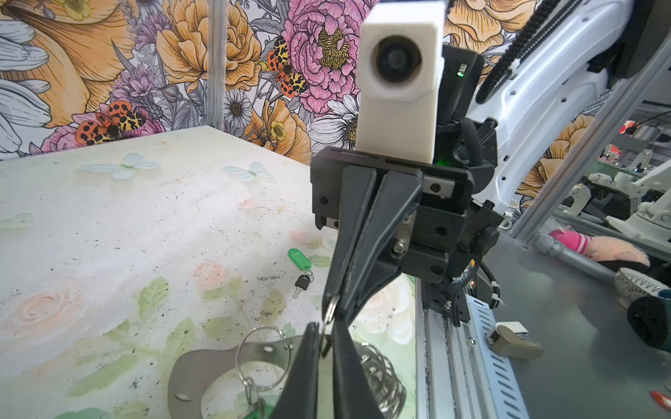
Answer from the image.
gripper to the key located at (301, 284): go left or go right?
Going by the photo, left.

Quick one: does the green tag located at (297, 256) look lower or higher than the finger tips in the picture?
The green tag located at (297, 256) is higher in the picture.

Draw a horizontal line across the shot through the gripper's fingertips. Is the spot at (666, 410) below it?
Yes.

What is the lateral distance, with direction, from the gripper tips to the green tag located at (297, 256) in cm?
5.1 centimetres to the left, approximately.

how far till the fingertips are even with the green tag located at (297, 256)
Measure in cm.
Roughly 24.5 centimetres.

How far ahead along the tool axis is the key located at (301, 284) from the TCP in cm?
Close to 19.2 centimetres.

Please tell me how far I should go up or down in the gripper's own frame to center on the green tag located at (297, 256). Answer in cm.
The gripper should go 16.1 centimetres down.

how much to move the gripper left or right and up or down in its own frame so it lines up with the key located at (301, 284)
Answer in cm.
Shift 3.9 centimetres to the left and 16.5 centimetres down.

